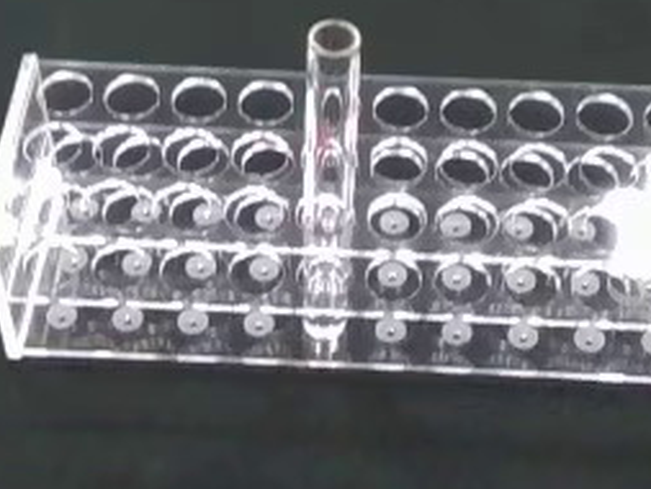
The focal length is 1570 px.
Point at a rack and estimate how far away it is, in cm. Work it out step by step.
Pixel: (541, 315)
Edges: (355, 369), (369, 76)
Span in the image = √((369 - 355)² + (369 - 76)²) = 293 px
True span ≈ 10.6 cm
Distance from the camera = focal length · true span / span in the image = 1570 · 10.6 / 293 = 56.8 cm
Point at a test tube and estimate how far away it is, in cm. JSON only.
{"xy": [330, 173], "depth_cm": 51.0}
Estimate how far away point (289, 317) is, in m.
0.57
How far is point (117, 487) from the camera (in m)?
0.53
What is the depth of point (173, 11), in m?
0.70
